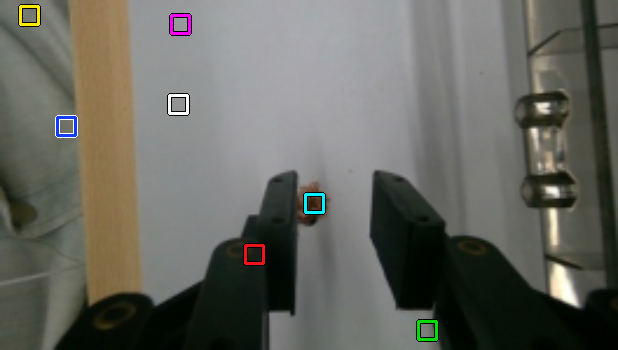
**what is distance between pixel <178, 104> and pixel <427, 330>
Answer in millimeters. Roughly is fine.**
About 154 mm

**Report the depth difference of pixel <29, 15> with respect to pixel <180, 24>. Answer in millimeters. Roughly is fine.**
About 51 mm

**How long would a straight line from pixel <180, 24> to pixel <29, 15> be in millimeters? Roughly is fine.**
About 131 mm

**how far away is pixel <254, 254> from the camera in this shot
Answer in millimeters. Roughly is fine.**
About 68 mm

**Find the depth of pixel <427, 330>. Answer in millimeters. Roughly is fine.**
About 141 mm

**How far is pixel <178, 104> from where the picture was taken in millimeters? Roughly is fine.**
About 149 mm

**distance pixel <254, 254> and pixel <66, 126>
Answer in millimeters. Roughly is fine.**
About 183 mm

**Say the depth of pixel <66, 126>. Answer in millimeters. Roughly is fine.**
About 187 mm

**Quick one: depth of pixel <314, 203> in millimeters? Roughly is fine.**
About 144 mm

